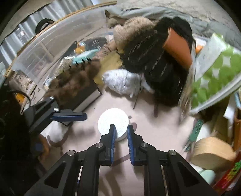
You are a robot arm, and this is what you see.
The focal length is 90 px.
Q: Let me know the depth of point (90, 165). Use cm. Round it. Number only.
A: 5
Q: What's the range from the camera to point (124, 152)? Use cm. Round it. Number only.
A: 12
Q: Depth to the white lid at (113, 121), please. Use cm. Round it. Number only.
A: 14
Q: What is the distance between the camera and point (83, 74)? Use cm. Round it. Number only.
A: 15
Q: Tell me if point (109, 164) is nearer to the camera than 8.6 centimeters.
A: Yes
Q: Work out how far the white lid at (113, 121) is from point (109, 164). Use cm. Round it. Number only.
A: 7
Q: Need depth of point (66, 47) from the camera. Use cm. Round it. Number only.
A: 62
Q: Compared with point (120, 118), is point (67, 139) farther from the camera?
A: Yes
